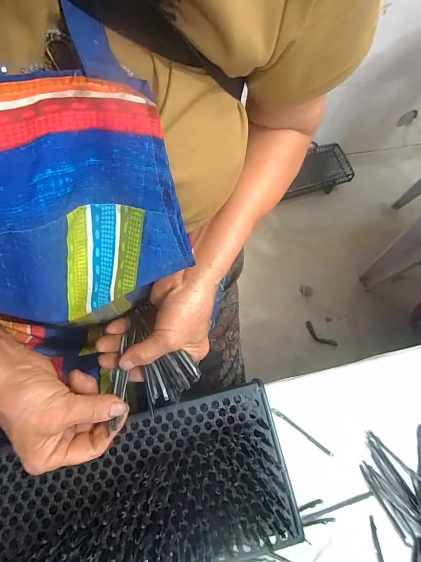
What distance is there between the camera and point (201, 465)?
0.981 ft

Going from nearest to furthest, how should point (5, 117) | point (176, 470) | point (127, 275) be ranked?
point (5, 117) → point (127, 275) → point (176, 470)

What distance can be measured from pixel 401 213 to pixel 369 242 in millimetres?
191

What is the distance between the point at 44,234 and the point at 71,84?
0.254 ft

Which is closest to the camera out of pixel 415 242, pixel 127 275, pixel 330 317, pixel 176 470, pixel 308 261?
pixel 127 275

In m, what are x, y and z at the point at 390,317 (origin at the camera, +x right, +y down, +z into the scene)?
(0.589, 0.120, 1.006)

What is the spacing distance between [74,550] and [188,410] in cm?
20.8

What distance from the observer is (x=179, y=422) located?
1.017 ft

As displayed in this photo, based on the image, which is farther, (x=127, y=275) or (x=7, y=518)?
(x=7, y=518)

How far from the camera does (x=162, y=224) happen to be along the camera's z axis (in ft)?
0.661

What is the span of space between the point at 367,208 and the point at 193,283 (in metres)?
1.152

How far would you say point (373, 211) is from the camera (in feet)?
3.895

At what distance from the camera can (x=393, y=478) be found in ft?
1.203

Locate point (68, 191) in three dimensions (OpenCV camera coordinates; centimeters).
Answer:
(-7.9, -5.0, 17.1)

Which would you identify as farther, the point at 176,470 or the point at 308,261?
the point at 308,261

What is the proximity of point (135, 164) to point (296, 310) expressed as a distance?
919 mm

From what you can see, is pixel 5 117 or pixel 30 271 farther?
pixel 30 271

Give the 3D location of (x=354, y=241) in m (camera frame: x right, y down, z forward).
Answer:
(0.531, -0.146, 1.132)

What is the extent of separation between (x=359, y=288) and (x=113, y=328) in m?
0.957

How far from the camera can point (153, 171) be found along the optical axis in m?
0.183

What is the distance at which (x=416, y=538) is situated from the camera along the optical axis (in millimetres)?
346

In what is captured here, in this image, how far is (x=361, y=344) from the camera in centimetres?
96.3

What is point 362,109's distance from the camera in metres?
1.035
